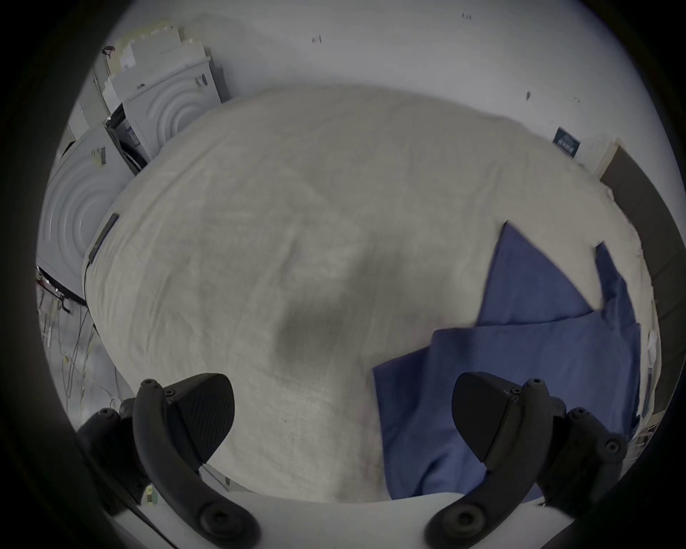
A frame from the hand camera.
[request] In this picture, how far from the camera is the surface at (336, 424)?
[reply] 0.130 meters
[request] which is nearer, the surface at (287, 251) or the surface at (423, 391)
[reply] the surface at (423, 391)
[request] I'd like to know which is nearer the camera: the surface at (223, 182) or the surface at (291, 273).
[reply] the surface at (291, 273)
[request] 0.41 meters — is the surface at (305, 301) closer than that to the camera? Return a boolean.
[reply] true
